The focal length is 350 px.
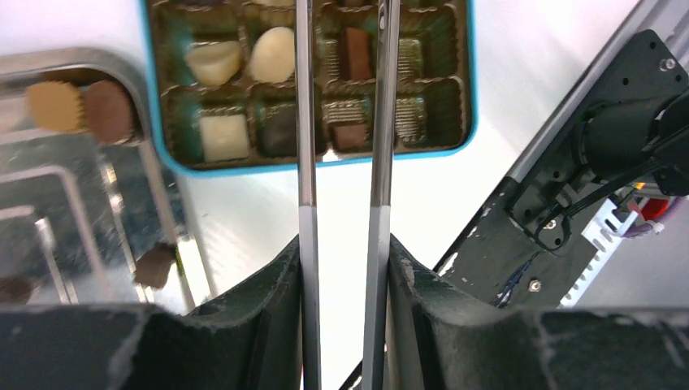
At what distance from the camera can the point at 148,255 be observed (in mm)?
220

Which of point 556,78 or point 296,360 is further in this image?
point 556,78

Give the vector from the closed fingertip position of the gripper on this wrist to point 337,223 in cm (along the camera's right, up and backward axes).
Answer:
(-0.7, -0.1, -11.2)

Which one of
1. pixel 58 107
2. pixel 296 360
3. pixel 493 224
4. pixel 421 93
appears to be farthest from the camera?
pixel 493 224

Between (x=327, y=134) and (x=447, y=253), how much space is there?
139 mm

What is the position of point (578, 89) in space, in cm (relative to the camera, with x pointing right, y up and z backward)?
(19.4, 9.1, -29.6)

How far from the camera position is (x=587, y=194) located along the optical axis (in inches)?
11.37

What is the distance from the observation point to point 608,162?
263 millimetres

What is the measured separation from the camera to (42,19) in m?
0.208

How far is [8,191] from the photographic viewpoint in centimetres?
21.3

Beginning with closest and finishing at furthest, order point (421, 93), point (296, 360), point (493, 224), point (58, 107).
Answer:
point (296, 360)
point (58, 107)
point (421, 93)
point (493, 224)

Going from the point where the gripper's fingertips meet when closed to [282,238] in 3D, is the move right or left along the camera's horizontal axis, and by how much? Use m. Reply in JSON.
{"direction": "left", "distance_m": 0.047}

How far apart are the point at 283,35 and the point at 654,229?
362 mm

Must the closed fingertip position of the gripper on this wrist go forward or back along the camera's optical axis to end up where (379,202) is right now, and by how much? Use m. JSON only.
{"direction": "back", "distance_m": 0.039}

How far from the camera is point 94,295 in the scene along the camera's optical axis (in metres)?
0.230

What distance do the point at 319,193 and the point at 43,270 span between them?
0.184 metres

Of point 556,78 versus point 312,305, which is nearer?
point 312,305

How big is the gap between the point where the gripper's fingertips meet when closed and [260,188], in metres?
0.117

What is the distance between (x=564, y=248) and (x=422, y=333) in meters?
0.288

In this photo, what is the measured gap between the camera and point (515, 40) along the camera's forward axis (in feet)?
0.913

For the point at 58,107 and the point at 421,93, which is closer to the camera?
the point at 58,107

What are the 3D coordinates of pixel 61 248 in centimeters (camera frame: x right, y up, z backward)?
(-18.5, -3.3, -22.3)

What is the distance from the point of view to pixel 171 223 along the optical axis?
23.4cm

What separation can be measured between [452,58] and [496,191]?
0.122 m

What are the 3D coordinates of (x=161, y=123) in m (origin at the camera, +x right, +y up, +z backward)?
(-0.097, 0.038, -0.179)

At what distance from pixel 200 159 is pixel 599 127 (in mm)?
290

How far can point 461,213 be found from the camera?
28.3 cm
